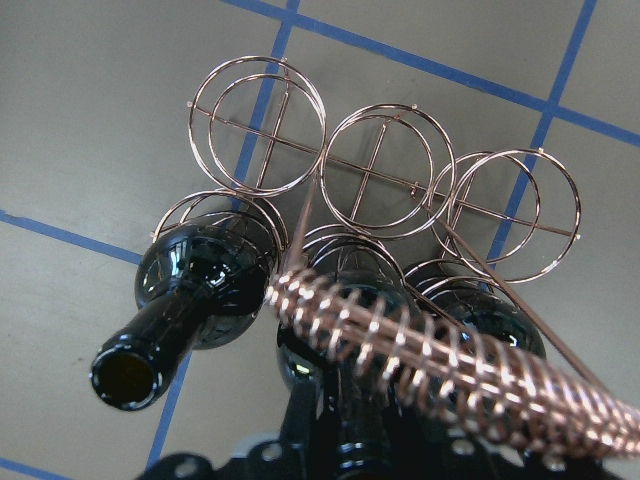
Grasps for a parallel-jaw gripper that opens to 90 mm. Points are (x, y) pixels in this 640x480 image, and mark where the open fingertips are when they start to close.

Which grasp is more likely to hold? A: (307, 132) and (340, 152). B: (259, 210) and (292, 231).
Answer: A

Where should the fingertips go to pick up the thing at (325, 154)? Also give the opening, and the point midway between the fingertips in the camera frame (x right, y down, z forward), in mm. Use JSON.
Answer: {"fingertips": [[306, 147], [337, 165]], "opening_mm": 31, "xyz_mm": [-4, -69, 394]}

